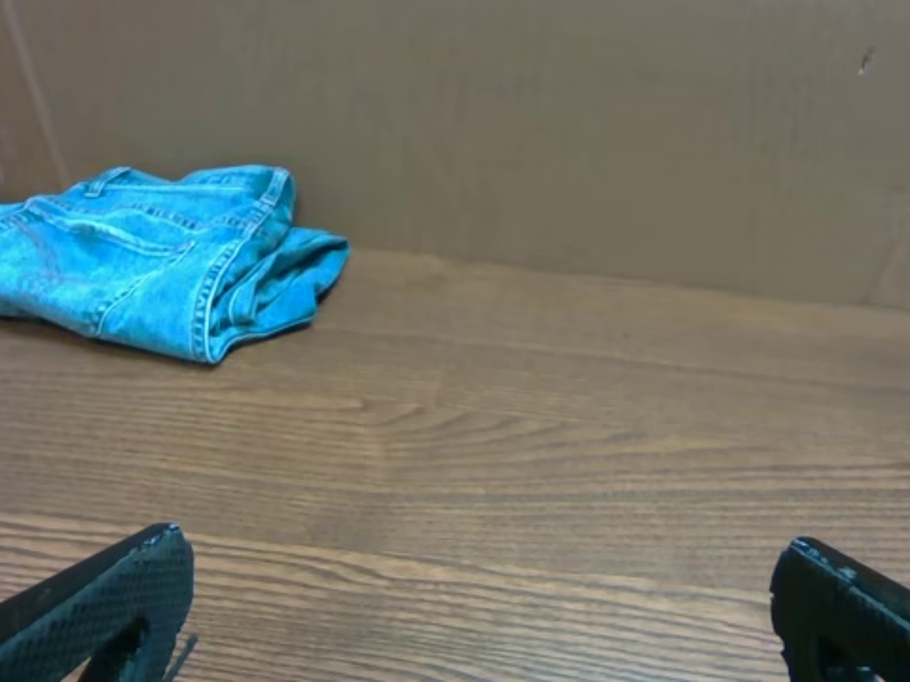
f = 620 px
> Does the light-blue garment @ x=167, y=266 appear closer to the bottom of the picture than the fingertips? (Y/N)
N
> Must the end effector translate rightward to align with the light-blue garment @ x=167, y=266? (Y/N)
N
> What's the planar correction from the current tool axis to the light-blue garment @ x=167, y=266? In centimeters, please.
left: 23.1 cm; down: 7.3 cm
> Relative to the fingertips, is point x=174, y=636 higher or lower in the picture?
lower
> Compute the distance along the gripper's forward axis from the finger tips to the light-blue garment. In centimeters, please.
34.9 cm
